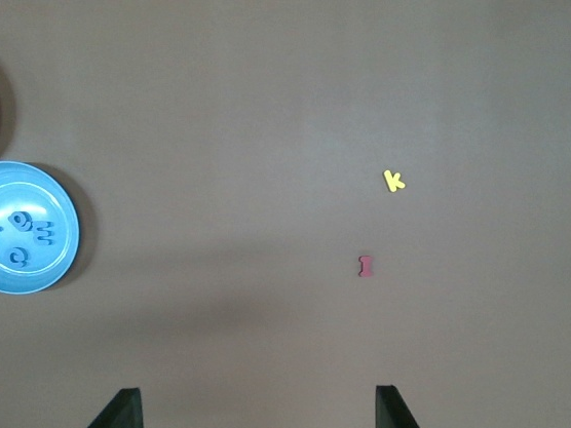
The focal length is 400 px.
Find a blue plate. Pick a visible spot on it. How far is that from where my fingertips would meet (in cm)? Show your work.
Where the fingertips would meet: at (259, 392), depth ≈ 16.4 cm
Blue plate: at (17, 236), depth ≈ 61.1 cm
Forward = object depth − fingertip depth = 61.1 − 16.4 = 44.7 cm
Right of the fingertips ≈ -40.4 cm
Down from the fingertips ≈ -7.7 cm
Total distance = √(forward² + right² + down²) = √(44.7² + (-40.4)² + (-7.7)²) = 60.7 cm
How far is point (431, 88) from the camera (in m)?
0.583
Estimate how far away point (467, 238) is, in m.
0.611
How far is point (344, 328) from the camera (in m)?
0.630
